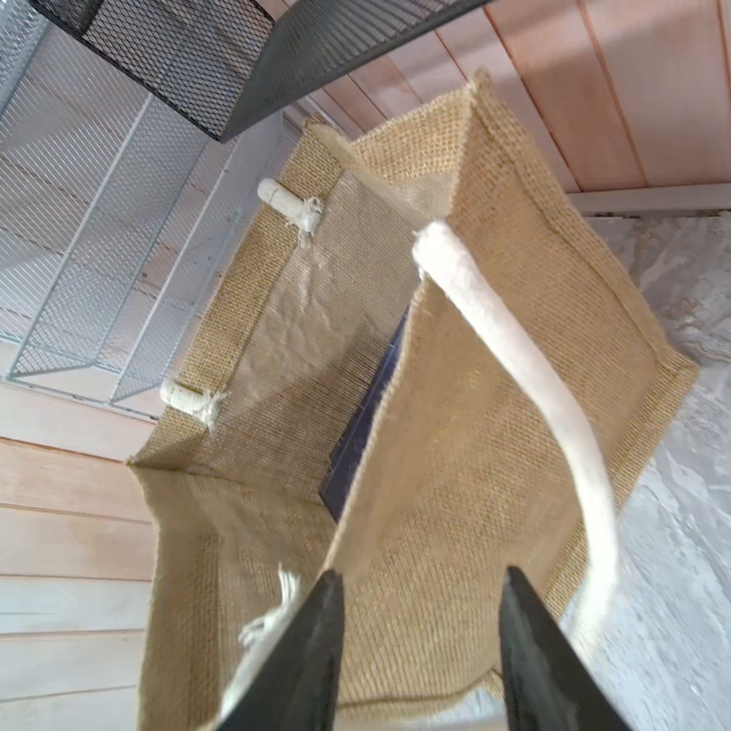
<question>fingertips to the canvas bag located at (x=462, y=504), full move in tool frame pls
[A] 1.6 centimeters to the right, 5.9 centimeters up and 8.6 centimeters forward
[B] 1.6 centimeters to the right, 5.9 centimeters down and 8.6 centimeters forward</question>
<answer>B</answer>
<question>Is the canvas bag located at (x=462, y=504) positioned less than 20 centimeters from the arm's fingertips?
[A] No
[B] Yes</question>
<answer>B</answer>
